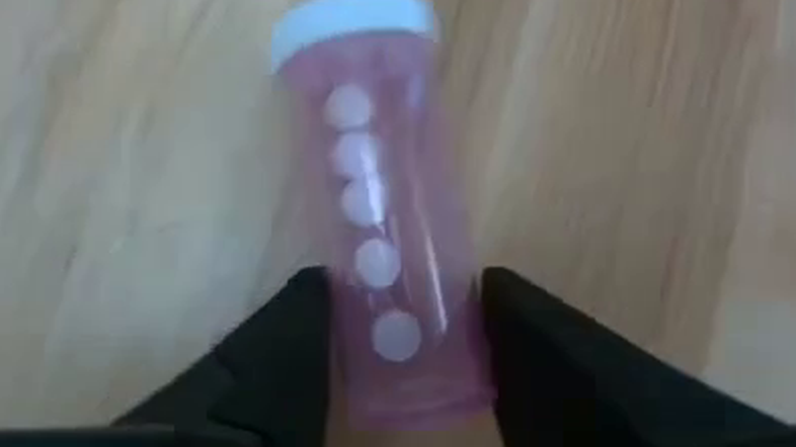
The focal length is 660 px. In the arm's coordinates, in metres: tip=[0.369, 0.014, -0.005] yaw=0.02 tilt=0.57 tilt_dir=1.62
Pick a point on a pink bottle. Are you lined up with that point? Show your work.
Pink bottle: pixel (381, 231)
Going straight down, the gripper lands at: (403, 300)
Offset right in the image ≈ -0.004 m
Offset up in the image ≈ 0.009 m
Image right, in the arm's axes = (cos(yaw), sin(yaw)) = (cos(0.02), sin(0.02)) = (1.000, 0.020)
Image up, in the arm's axes = (-sin(yaw), cos(yaw)) = (-0.020, 1.000)
Move = offset right × image right + offset up × image up = -0.004 × (1.000, 0.020) + 0.009 × (-0.020, 1.000) = (-0.004, 0.009) m
New position = tip + move = (0.369, 0.014) + (-0.004, 0.009) = (0.365, 0.023) m
Distance to move = √((-0.004)² + 0.009²) = 0.010 m
Lined up (within 0.02 m)? 0.010 < 0.02, so yes
